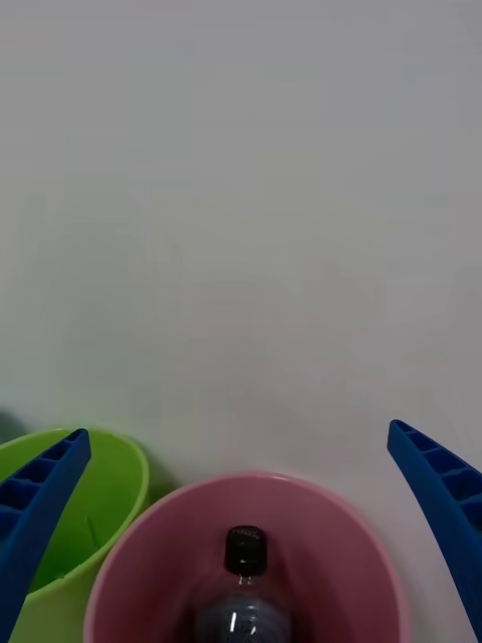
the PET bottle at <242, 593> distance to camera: 10.5 inches
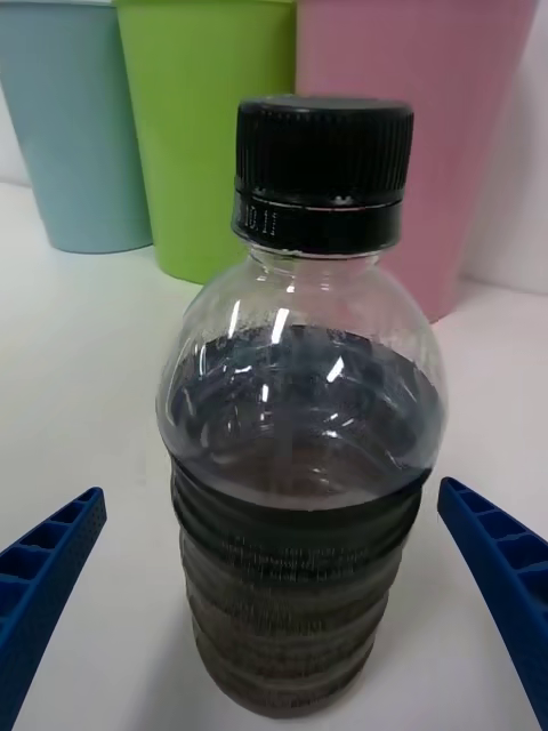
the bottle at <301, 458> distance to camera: 3.5 inches
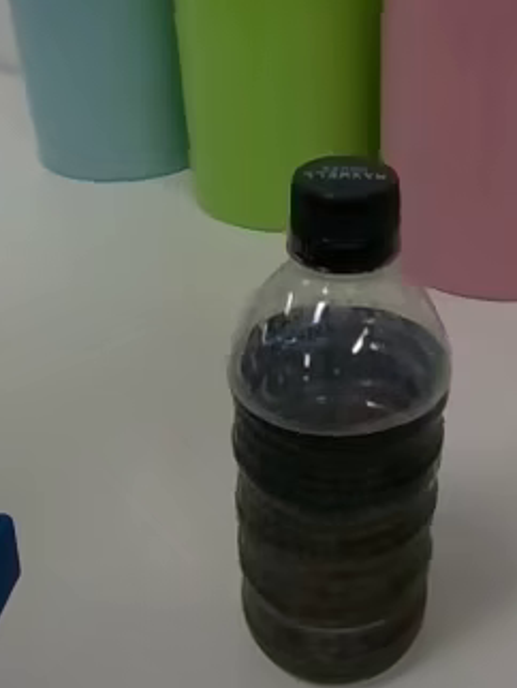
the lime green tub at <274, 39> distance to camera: 20.6 inches
